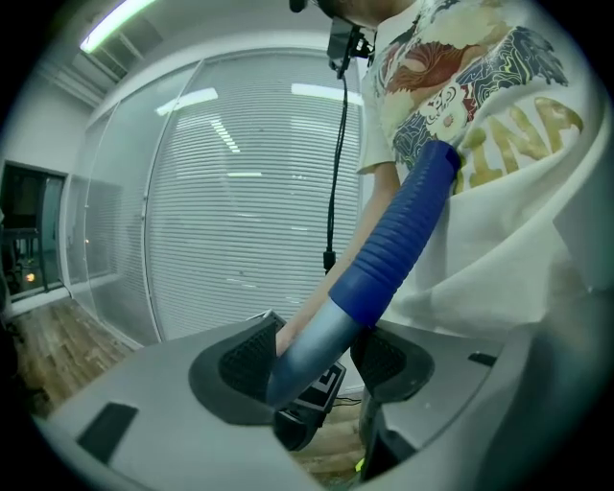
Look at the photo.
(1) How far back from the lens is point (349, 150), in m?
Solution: Around 0.677 meters.
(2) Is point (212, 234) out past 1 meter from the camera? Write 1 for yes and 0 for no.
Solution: 0
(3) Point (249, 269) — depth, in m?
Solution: I'd say 0.678 meters.
